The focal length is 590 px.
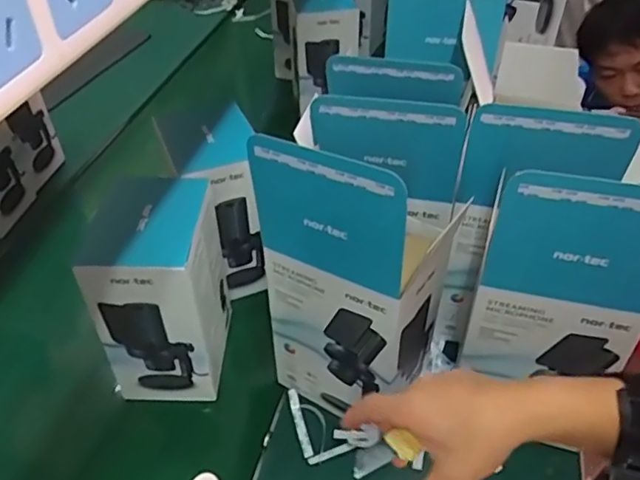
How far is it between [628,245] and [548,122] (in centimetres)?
12.8

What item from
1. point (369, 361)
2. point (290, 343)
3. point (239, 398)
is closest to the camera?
point (369, 361)

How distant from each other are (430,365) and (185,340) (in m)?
0.31

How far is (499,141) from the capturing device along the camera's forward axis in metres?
0.55

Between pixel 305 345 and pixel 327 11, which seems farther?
pixel 327 11

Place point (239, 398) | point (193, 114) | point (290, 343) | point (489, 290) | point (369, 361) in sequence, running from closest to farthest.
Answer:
1. point (489, 290)
2. point (369, 361)
3. point (290, 343)
4. point (239, 398)
5. point (193, 114)

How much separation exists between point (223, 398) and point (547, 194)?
70.0 cm

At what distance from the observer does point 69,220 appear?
1.09 m

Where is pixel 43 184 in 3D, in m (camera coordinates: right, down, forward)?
(-0.488, -0.099, 1.039)

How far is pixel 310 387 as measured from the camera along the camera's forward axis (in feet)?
2.30

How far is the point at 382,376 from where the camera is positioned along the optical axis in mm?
607

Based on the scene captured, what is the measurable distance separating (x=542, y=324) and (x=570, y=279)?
6.6 cm

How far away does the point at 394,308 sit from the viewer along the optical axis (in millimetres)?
536

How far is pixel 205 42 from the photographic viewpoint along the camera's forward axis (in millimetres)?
1625

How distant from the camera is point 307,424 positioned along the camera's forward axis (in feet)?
2.27

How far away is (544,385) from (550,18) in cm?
80.6

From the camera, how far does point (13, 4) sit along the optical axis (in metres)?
0.16

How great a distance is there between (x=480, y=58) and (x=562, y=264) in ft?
1.27

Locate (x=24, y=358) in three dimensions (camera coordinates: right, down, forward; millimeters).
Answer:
(-462, 186, 919)

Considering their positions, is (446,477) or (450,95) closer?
(446,477)

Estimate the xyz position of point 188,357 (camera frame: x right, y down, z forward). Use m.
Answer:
(-0.151, 0.135, 0.673)

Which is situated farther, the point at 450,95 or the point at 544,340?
the point at 450,95

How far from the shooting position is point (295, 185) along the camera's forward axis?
0.50 metres
